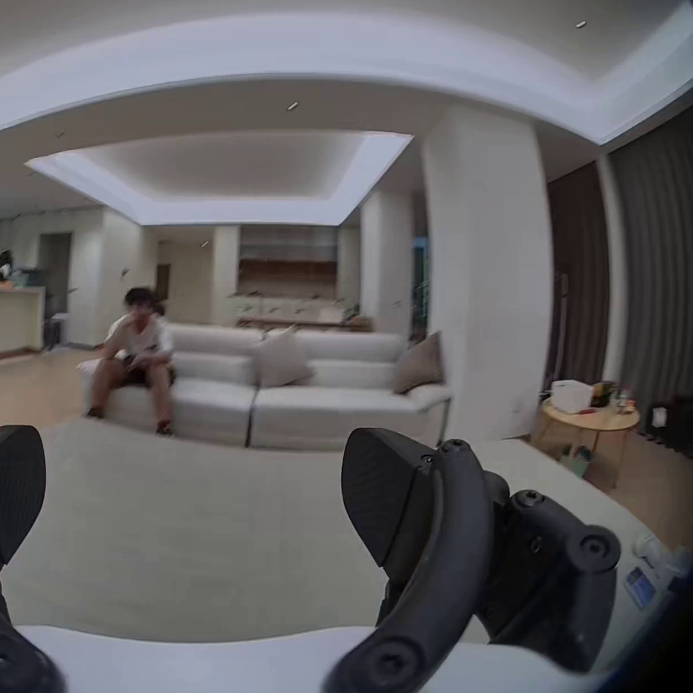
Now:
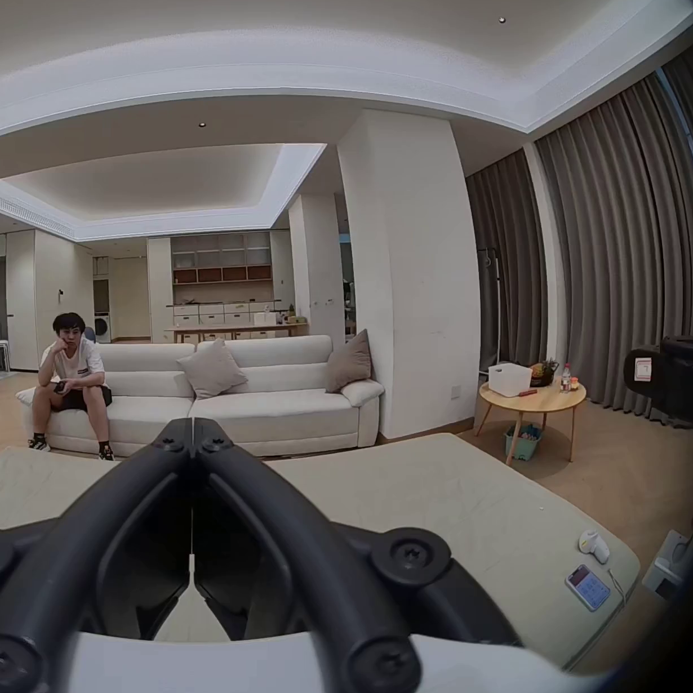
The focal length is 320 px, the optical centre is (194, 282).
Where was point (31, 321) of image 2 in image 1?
[93, 298]
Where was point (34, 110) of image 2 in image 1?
[119, 81]
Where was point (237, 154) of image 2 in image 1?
[316, 143]
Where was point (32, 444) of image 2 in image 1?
[90, 416]
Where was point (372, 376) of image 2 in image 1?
[441, 380]
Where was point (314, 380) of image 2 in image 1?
[381, 380]
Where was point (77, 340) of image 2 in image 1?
[148, 316]
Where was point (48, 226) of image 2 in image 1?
[118, 205]
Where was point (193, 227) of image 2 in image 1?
[263, 218]
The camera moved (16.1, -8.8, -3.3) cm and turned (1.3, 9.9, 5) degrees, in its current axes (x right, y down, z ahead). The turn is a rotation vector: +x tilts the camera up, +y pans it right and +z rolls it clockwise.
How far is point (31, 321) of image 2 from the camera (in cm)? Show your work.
Match in image 1: (93, 298)
Lens distortion: too large to triangulate
Estimated depth ≈ 473.4 cm
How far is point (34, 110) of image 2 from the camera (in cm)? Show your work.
Match in image 1: (119, 81)
Lens distortion: too large to triangulate
Estimated depth ≈ 187.3 cm
